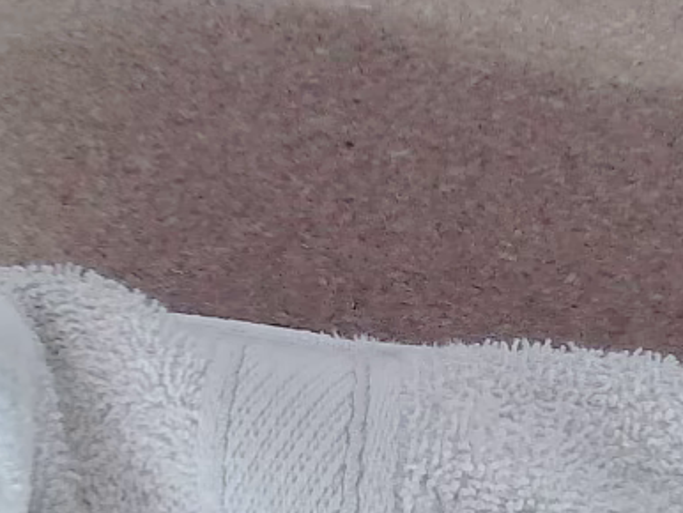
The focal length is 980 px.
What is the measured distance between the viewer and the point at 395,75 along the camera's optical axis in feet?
0.59

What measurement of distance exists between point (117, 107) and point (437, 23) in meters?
0.06

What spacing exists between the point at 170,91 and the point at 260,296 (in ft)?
0.14

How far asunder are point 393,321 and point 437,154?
32 mm

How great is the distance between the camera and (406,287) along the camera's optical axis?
0.18m

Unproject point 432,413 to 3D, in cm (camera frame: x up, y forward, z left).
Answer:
(-2.7, 16.5, -1.5)

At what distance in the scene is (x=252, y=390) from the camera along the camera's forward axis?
0.539 feet

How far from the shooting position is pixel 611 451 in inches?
6.40

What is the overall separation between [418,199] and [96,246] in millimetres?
61

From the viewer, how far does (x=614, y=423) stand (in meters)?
0.16

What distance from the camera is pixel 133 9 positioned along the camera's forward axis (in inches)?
7.16

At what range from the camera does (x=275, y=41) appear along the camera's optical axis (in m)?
0.18

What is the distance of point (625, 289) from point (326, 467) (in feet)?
0.21

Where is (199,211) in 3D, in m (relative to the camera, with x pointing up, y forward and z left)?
(0.009, 0.179, 0.026)

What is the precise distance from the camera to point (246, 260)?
17.9 centimetres

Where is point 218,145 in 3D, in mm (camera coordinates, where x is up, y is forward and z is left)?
(21, 180, 23)

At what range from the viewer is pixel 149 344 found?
165 mm
